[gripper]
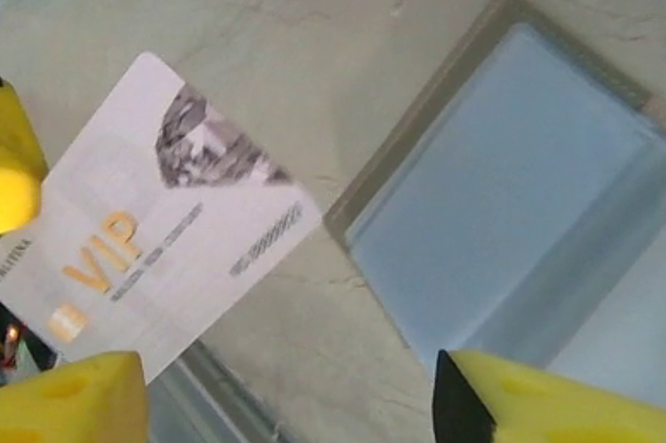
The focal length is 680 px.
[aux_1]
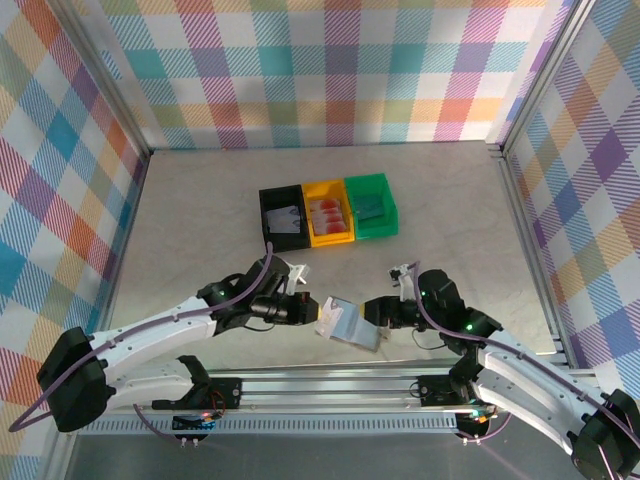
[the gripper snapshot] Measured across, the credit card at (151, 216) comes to 5.3 centimeters.
